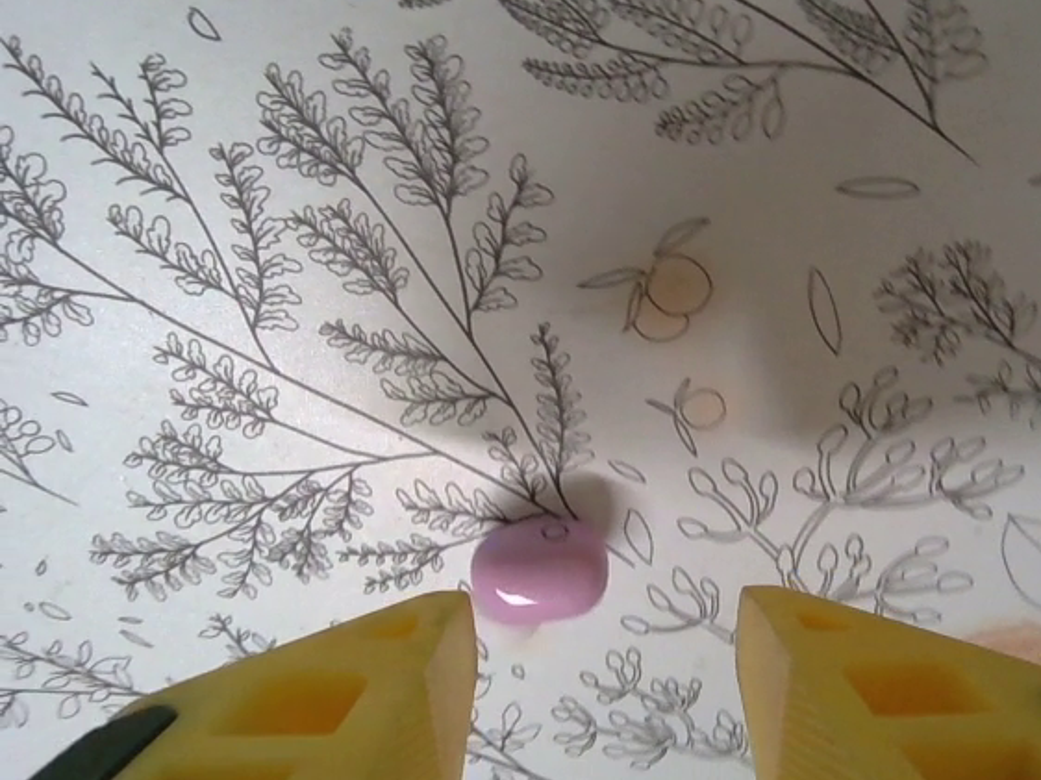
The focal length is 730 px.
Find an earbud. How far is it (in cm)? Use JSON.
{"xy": [539, 575], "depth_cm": 10.9}
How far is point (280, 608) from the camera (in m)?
0.13
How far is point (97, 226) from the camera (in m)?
0.10
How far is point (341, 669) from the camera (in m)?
0.07
